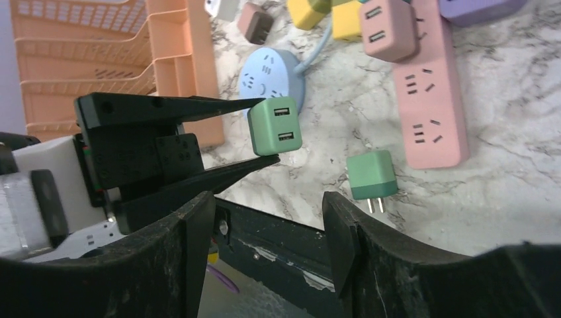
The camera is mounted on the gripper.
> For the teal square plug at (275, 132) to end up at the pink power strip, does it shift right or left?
right
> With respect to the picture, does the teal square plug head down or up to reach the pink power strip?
up
